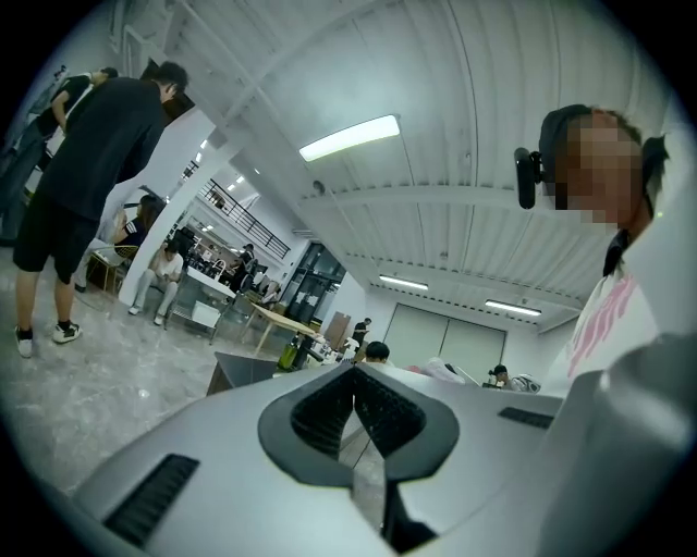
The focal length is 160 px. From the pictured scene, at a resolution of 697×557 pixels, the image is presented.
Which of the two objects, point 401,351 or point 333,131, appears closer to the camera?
point 333,131

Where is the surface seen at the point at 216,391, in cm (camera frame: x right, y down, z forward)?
(-44.4, 36.5, 39.1)

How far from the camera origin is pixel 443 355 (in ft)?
12.616

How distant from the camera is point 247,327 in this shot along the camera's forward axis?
253.8 centimetres

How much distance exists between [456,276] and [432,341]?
6.791ft

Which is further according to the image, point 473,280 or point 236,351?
point 473,280

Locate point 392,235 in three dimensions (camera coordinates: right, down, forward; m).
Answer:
(0.741, -0.810, 2.816)

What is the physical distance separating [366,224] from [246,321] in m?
2.730

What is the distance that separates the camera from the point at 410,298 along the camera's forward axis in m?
4.665

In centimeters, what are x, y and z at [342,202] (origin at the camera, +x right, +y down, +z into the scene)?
(-12.6, -118.4, 234.4)

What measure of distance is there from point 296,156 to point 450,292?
164.46 inches

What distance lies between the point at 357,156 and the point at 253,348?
130.88 inches

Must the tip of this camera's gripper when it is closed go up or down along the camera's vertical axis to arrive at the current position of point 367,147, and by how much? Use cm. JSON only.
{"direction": "up", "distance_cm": 155.1}

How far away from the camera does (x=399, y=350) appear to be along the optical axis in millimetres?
4270

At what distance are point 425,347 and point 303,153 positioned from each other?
15.848 ft

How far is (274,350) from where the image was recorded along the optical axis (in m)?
2.802

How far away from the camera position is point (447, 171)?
138.9 centimetres

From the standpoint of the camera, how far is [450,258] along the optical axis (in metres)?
2.613

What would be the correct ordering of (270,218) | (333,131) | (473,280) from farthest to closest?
(270,218)
(473,280)
(333,131)

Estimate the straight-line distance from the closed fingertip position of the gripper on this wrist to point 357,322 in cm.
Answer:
485.2

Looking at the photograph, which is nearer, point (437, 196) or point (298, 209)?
point (437, 196)

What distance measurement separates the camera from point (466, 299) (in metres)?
3.597

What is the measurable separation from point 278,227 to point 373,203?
466.1cm

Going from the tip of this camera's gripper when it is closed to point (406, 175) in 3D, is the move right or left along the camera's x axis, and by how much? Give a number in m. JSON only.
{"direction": "right", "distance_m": 0.642}

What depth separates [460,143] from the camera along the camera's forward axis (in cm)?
106.7

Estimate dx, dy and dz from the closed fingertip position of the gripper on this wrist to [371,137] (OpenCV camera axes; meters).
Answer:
(0.175, -1.307, 1.050)

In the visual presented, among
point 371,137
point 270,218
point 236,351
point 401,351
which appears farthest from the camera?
point 270,218
